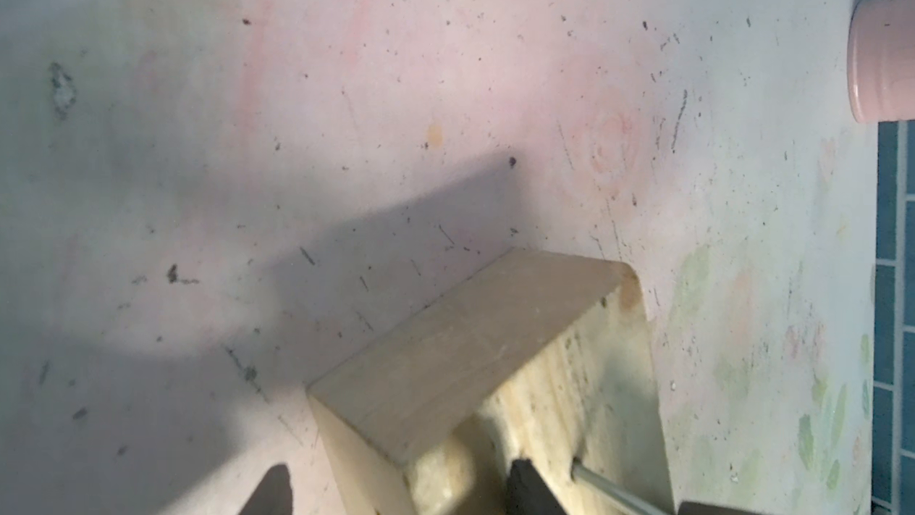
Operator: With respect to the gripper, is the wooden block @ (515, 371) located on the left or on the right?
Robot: Right
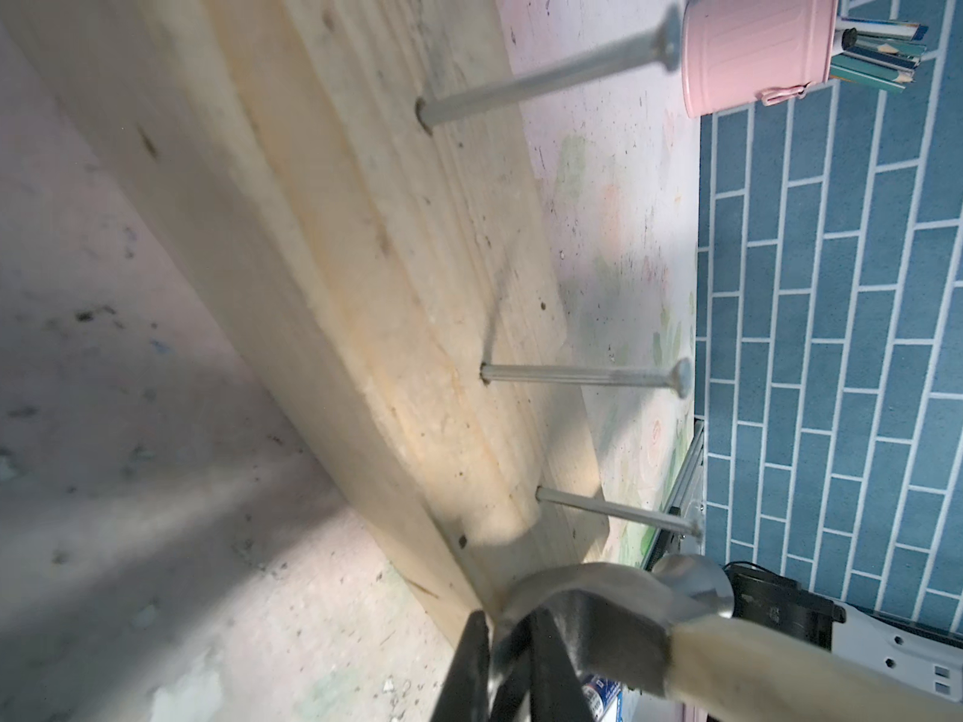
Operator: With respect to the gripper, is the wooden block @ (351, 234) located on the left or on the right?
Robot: Left
